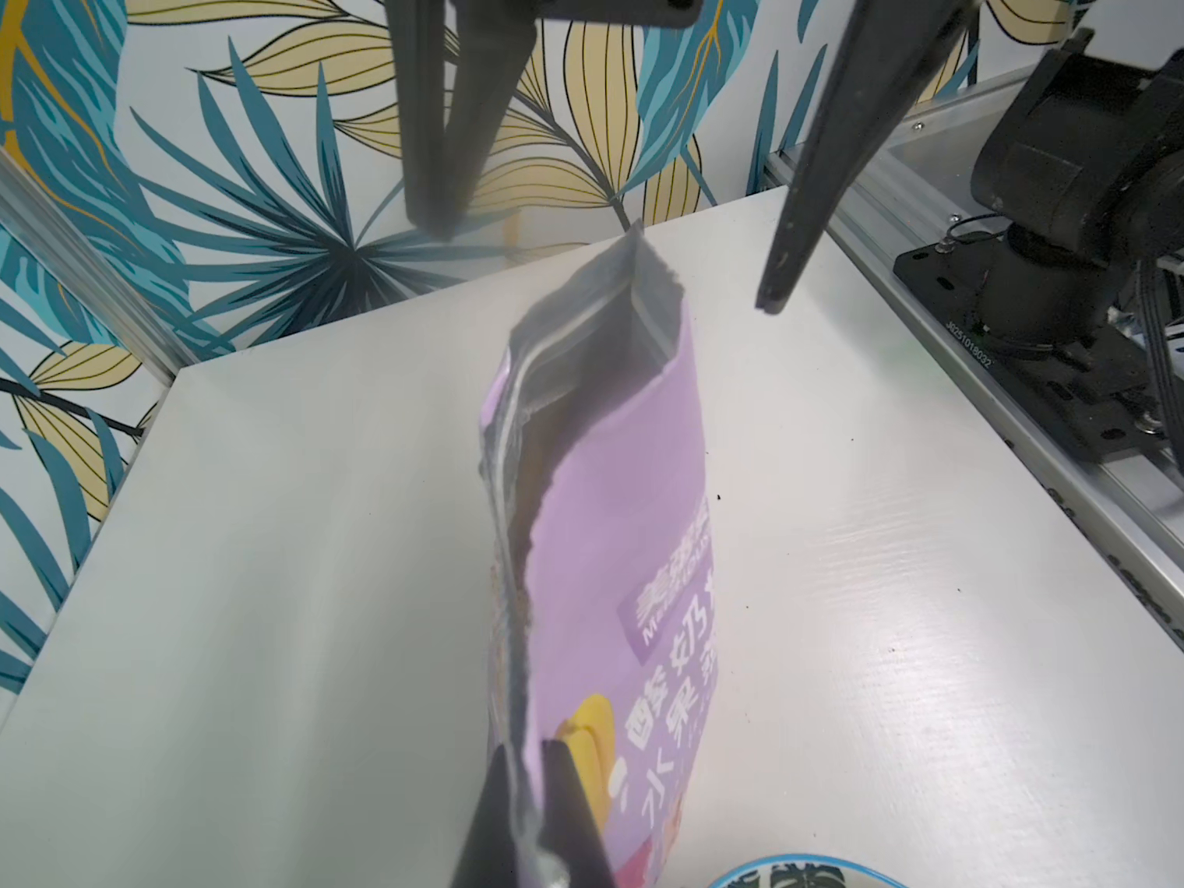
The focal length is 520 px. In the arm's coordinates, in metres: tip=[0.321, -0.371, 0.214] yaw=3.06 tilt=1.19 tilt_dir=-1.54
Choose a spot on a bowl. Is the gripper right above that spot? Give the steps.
Bowl: at (791, 881)
Where the gripper would land: (530, 759)
Error right in the image: about 0.057 m
Error up in the image: about -0.008 m
Image right, in the arm's axes = (cos(yaw), sin(yaw)) = (cos(3.06), sin(3.06)) = (-0.997, 0.082)
Image up, in the arm's axes = (-sin(yaw), cos(yaw)) = (-0.082, -0.997)
Move = error right * image right + error up * image up = 0.057 * (-0.997, 0.082) + (-0.008) * (-0.082, -0.997) = (-0.056, 0.013) m
New position = tip + move = (0.321, -0.371) + (-0.056, 0.013) = (0.265, -0.358) m
Length of the move = sqrt((-0.056)^2 + 0.013^2) = 0.057 m
Lined up (within 0.02 m)? 0.057 >= 0.02, so no
